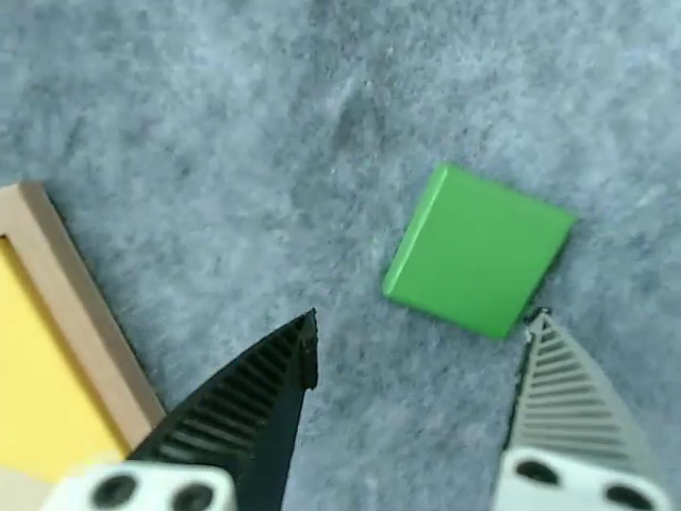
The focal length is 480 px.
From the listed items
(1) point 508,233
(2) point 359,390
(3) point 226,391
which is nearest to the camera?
(3) point 226,391

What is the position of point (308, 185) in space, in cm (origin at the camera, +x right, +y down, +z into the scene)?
(-0.8, -1.8, 12.2)

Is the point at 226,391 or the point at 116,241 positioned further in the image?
the point at 116,241

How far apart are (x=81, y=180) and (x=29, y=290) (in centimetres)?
3.2

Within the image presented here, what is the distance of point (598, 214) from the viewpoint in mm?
122

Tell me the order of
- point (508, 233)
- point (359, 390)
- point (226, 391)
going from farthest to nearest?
point (359, 390) → point (508, 233) → point (226, 391)

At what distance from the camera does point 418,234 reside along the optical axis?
12.1 centimetres

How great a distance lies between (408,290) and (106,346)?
0.084 m

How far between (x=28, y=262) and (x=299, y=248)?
0.072m

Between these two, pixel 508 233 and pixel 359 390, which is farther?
pixel 359 390

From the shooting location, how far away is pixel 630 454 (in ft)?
0.252

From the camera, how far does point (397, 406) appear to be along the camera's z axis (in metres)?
0.142

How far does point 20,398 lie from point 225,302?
0.064m

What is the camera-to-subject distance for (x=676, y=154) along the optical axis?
0.381 ft

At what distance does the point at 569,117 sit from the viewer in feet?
0.381

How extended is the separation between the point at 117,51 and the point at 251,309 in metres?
0.073

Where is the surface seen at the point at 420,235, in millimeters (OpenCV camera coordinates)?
(20, -5, 121)

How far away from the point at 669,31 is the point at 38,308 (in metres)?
0.171

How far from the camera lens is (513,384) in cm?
13.9

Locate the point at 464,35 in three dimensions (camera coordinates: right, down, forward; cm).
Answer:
(2.9, -5.1, 11.3)

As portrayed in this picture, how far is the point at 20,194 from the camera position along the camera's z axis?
121 millimetres

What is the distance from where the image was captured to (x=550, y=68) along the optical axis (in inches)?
4.47

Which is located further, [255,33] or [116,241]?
[116,241]
